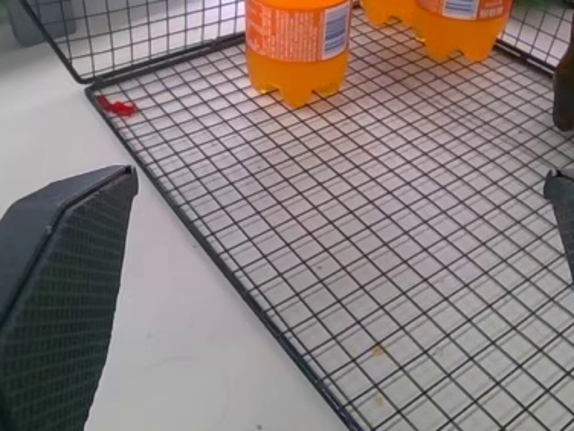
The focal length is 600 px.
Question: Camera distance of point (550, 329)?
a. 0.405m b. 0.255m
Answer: b. 0.255m

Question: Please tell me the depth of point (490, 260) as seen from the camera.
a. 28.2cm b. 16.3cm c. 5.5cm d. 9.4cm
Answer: a. 28.2cm

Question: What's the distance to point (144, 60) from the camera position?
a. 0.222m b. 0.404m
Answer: b. 0.404m

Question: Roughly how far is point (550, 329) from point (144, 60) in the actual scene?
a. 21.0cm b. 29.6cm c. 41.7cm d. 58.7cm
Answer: b. 29.6cm

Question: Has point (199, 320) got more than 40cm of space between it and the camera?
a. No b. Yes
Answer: a. No

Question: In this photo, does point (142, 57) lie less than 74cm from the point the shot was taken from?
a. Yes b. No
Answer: a. Yes

